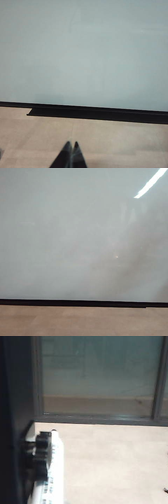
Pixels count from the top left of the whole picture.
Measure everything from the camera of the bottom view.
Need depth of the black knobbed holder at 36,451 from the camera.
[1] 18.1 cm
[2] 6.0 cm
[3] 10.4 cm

[3] 10.4 cm

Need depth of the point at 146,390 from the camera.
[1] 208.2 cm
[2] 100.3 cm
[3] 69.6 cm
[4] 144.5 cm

[1] 208.2 cm

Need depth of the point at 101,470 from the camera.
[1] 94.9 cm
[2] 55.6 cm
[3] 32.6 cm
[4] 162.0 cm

[4] 162.0 cm

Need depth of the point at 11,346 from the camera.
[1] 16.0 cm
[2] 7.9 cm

[2] 7.9 cm

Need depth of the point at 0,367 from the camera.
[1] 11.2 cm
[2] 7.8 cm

[2] 7.8 cm

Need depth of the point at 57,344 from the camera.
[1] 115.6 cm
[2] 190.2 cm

[2] 190.2 cm

